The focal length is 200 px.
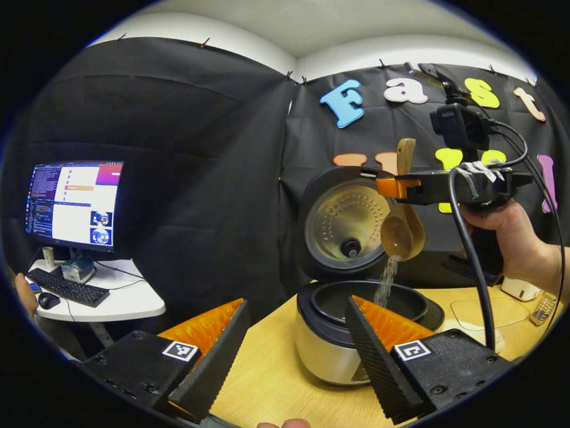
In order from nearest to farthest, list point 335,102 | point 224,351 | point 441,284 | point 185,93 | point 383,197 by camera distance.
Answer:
point 224,351 → point 383,197 → point 441,284 → point 185,93 → point 335,102

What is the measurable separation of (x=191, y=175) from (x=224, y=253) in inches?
16.02

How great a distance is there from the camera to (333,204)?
33.1 centimetres

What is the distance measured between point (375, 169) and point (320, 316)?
27.3cm

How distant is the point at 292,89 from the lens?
41.40 inches

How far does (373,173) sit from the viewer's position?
302 mm

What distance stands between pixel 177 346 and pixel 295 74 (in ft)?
5.005

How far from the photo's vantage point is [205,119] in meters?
0.739

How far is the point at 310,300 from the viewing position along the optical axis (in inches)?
10.27

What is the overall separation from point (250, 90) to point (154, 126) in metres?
0.550

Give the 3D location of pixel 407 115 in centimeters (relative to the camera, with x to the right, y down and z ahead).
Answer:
(53.0, -50.8, 65.7)

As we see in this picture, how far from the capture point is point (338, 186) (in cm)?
31.2

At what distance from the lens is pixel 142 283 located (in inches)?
16.65

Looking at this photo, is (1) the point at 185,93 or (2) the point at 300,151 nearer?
(1) the point at 185,93

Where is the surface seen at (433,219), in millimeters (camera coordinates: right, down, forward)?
(547, 20, 585)

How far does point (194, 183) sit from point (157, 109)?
16.02 inches

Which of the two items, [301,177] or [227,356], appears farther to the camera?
[301,177]

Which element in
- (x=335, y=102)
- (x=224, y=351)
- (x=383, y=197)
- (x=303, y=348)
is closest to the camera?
(x=224, y=351)

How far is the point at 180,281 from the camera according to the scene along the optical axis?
72.6cm

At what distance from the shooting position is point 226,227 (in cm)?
84.2

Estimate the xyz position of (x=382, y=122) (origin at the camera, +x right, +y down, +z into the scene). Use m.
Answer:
(0.436, -0.479, 0.738)

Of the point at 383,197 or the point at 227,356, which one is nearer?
the point at 227,356

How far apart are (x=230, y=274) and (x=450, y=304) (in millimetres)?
885
